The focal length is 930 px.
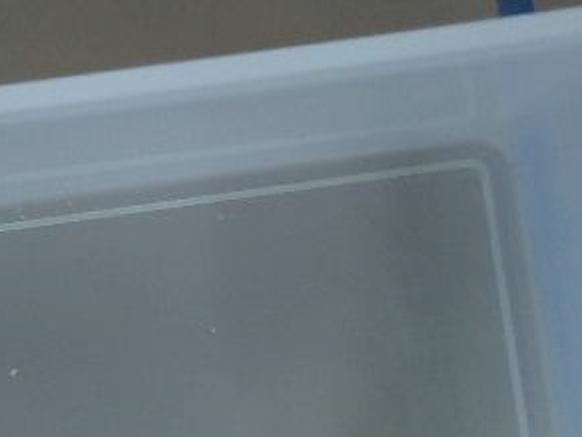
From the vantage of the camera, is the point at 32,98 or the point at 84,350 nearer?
the point at 32,98

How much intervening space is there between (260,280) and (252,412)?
0.036m

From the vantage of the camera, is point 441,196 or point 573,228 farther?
point 441,196

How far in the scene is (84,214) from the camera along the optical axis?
0.813 ft

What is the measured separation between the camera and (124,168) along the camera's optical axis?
0.818 ft

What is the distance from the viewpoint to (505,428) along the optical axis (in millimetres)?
257

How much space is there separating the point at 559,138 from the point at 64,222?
129 millimetres

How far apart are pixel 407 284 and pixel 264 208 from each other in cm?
4.4

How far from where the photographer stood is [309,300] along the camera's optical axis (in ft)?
0.831

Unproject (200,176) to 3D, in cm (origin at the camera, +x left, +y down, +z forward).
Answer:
(2.5, -1.1, 25.2)

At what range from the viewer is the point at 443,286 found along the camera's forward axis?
257mm

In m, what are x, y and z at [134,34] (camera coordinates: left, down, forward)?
(0.043, -0.050, 0.254)

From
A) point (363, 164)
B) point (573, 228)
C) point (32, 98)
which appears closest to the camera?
point (32, 98)

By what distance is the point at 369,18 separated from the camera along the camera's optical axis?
26.2 centimetres

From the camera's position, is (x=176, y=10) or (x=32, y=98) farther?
(x=176, y=10)

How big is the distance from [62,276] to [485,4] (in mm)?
139

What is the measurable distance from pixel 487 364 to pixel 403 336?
2.4 cm

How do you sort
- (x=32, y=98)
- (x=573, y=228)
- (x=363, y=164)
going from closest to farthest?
(x=32, y=98) → (x=573, y=228) → (x=363, y=164)

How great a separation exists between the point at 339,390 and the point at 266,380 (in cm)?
2.0

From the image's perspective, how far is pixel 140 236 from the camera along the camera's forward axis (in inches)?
9.81

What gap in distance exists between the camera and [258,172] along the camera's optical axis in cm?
25.4

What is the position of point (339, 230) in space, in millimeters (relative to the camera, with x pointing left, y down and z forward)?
(-13, 3, 255)

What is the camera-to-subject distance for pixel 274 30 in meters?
0.258
